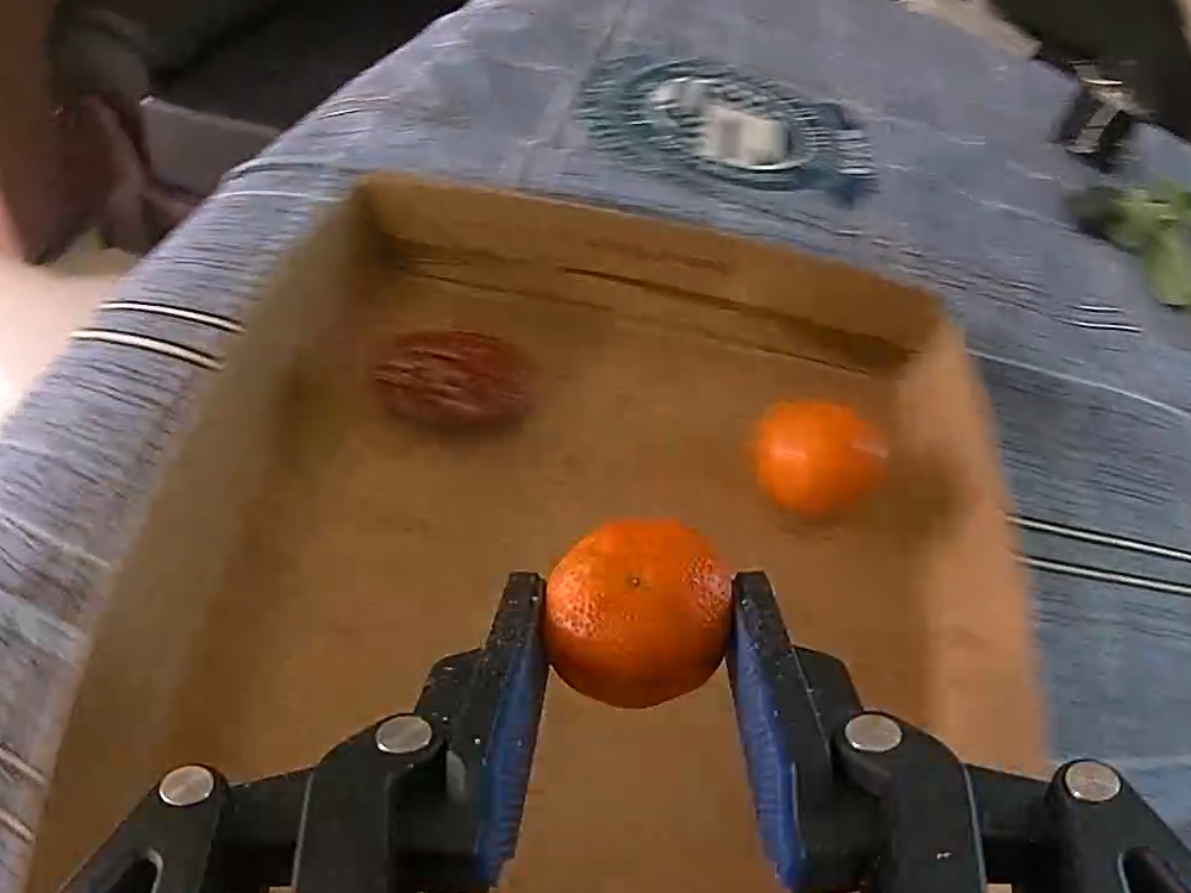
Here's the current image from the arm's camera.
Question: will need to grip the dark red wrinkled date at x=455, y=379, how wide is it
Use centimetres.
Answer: 2.8 centimetres

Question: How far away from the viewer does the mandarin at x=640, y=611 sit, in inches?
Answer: 4.2 inches

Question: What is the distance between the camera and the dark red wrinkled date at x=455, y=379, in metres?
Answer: 0.193 metres

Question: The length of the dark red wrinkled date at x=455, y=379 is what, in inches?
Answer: 1.8 inches

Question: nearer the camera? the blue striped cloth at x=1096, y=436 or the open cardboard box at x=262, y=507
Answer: The open cardboard box

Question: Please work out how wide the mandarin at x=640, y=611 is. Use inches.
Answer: 1.1 inches

